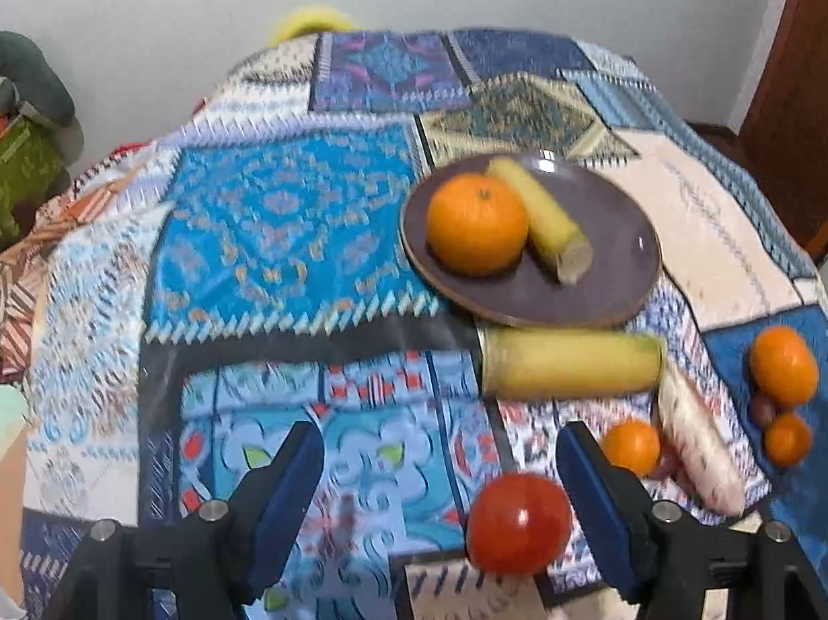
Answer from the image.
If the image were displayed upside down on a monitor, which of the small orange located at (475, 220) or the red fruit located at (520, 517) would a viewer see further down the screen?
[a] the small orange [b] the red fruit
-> a
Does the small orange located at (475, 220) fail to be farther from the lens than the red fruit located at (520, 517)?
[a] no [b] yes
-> a
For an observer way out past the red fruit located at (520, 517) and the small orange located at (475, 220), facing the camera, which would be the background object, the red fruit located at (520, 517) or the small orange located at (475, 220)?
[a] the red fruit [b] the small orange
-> a
